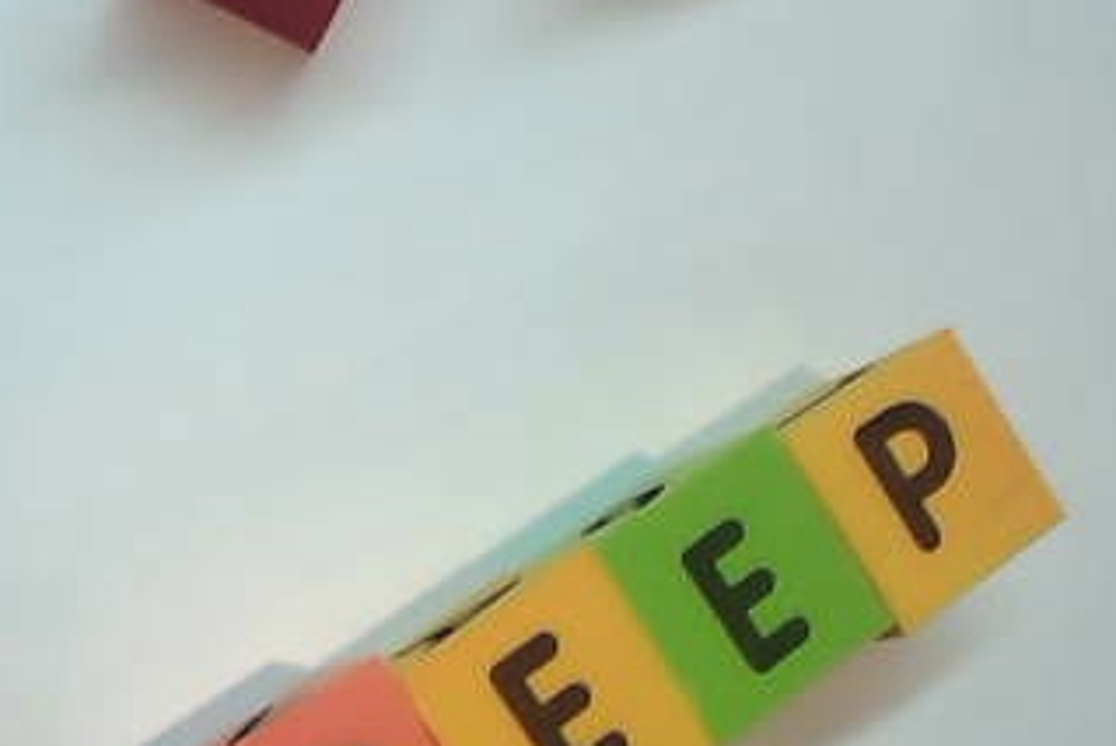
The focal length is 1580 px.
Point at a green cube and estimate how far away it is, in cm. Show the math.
Pixel: (739, 572)
Edge pixels: (676, 469), (807, 685)
Apparent size = √((807 - 676)² + (685 - 469)²) = 253 px
True size ≈ 5.3 cm
Distance = focal length · true size / apparent size = 1580 · 5.3 / 253 = 33.1 cm
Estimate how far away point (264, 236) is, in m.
0.369
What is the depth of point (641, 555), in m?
0.327
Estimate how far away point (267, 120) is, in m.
0.373
